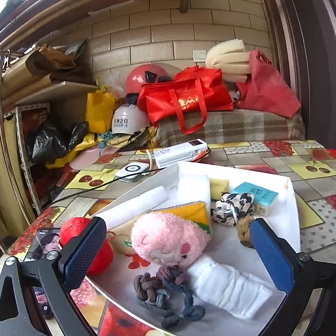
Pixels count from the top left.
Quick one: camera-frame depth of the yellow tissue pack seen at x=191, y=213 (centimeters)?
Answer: 19.3 cm
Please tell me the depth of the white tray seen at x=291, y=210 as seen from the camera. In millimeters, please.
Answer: 203 mm
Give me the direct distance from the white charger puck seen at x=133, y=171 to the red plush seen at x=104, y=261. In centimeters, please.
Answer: 29.0 cm
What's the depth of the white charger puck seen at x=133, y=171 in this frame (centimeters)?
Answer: 42.7 cm
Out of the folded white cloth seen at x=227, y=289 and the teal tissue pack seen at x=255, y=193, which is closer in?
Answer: the folded white cloth
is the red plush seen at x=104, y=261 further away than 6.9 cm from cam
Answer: yep
